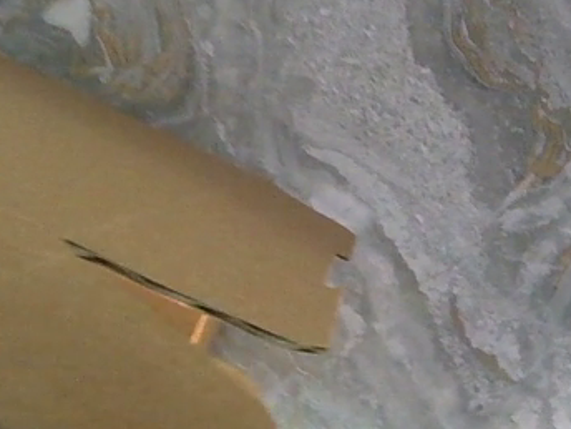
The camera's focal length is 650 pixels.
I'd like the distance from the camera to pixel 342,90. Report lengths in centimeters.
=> 25.4 centimeters
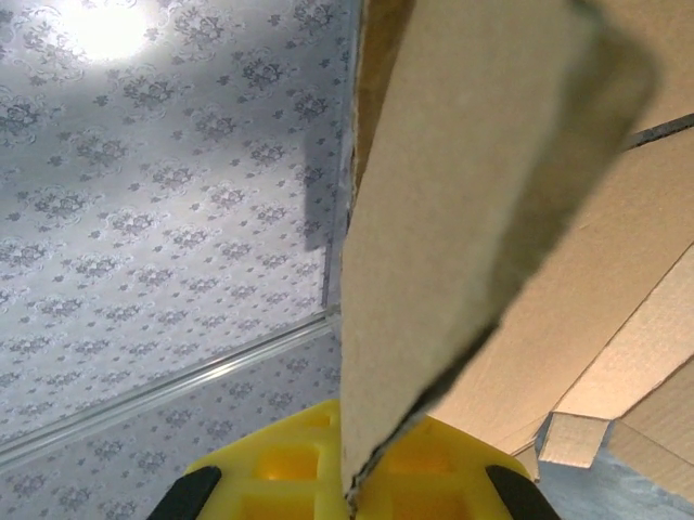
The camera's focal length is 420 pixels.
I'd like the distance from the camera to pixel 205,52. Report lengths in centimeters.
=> 45.1 centimeters
